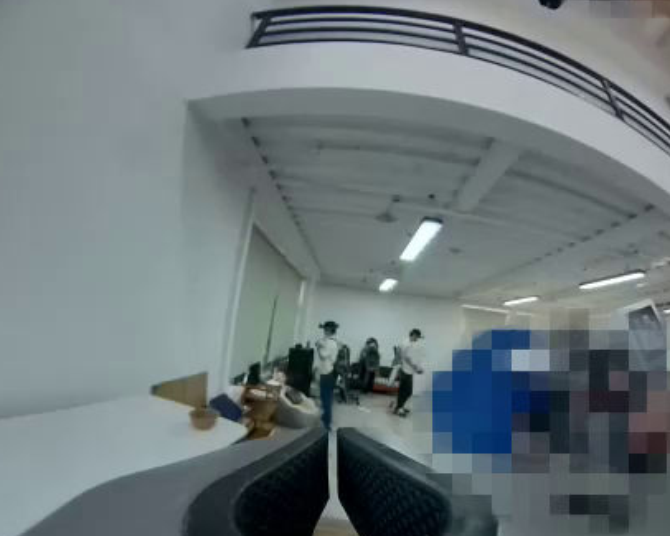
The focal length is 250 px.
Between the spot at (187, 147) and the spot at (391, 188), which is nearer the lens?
the spot at (187, 147)
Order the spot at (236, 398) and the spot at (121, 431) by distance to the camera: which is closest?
the spot at (121, 431)
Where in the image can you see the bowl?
(202, 419)
